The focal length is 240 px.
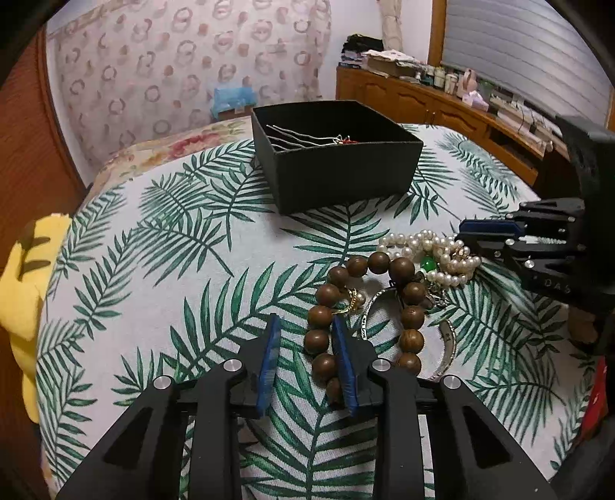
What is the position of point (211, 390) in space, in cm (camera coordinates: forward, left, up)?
(6.2, 3.0, -4.0)

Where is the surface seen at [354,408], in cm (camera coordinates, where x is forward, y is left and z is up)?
(6.3, -1.5, -4.6)

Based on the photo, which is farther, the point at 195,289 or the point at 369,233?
the point at 369,233

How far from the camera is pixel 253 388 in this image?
6.8 centimetres

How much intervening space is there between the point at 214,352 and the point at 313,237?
10.3 cm

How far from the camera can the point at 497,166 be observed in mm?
286

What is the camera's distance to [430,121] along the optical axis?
1.141m

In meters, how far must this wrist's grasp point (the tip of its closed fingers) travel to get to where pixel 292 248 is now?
0.057

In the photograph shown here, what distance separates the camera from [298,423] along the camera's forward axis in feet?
0.317

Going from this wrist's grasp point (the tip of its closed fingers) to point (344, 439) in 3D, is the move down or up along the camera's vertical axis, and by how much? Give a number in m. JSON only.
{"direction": "down", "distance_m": 0.052}

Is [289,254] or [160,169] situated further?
[160,169]

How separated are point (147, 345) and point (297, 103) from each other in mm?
265

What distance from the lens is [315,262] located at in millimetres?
158

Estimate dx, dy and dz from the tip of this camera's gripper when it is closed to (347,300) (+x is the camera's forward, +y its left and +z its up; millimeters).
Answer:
(5, -24, 12)

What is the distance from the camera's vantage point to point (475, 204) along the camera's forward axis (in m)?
0.208

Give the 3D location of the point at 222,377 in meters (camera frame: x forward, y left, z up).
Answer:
(0.068, 0.028, -0.038)

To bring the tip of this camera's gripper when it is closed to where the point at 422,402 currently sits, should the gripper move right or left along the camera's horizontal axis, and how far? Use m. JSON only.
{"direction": "right", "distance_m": 0.039}

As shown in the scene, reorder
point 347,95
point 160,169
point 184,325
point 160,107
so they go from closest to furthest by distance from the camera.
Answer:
1. point 184,325
2. point 160,169
3. point 160,107
4. point 347,95

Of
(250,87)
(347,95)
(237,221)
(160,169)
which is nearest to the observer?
(237,221)

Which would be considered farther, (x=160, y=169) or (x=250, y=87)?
(x=250, y=87)

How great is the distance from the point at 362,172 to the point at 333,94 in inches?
89.75

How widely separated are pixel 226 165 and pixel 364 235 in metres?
0.173

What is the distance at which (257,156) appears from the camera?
241 mm

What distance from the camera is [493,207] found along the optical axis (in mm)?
208

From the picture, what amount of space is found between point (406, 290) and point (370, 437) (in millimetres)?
81

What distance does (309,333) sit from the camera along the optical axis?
11.7cm

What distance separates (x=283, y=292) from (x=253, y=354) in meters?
0.062
